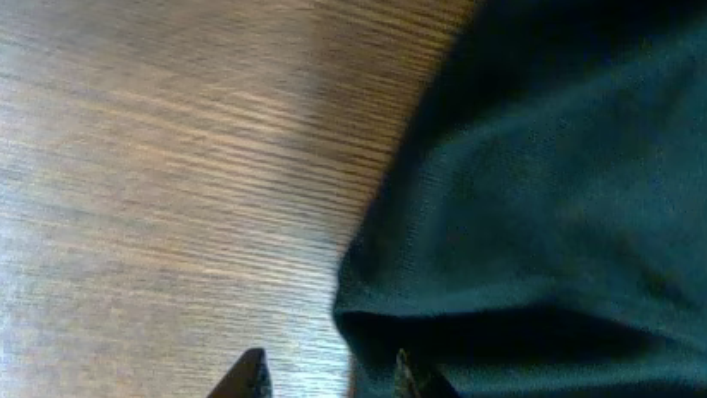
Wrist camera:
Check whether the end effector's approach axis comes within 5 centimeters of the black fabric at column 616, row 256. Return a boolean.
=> false
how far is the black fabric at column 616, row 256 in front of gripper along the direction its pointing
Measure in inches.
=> 2 inches
